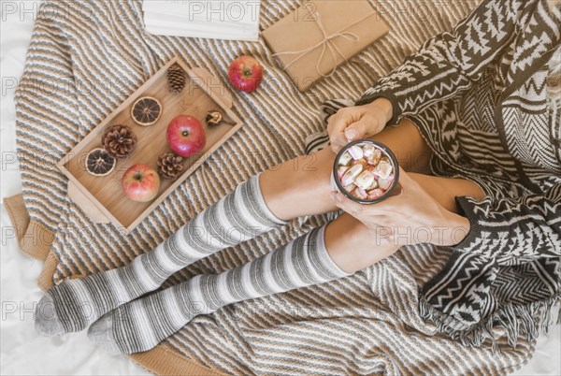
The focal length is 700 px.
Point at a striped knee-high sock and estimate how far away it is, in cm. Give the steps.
Location: (213, 294)
Edge pixels: (92, 339), (327, 253)
Span in the image = √((327 - 92)² + (339 - 253)²) = 250 px
Physical span ≈ 45.5 cm
Depth = focal length · physical span / span in the image = 700 · 45.5 / 250 = 127.4 cm
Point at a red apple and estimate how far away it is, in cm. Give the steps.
Location: (186, 136)
Edge pixels: (176, 116), (194, 152)
Span in the image = √((194 - 176)² + (152 - 116)²) = 40 px
Physical span ≈ 7.6 cm
Depth = focal length · physical span / span in the image = 700 · 7.6 / 40 = 133.0 cm
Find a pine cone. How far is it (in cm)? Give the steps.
Location: (119, 141)
Edge pixels: (101, 138), (136, 143)
Span in the image = √((136 - 101)² + (143 - 138)²) = 35 px
Physical span ≈ 6.4 cm
Depth = focal length · physical span / span in the image = 700 · 6.4 / 35 = 128.0 cm
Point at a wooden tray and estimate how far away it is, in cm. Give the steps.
Location: (149, 146)
Edge pixels: (79, 206), (220, 80)
Span in the image = √((220 - 79)² + (206 - 80)²) = 189 px
Physical span ≈ 35.7 cm
Depth = focal length · physical span / span in the image = 700 · 35.7 / 189 = 132.2 cm
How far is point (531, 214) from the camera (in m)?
1.110
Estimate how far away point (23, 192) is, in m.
1.334
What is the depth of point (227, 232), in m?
1.202
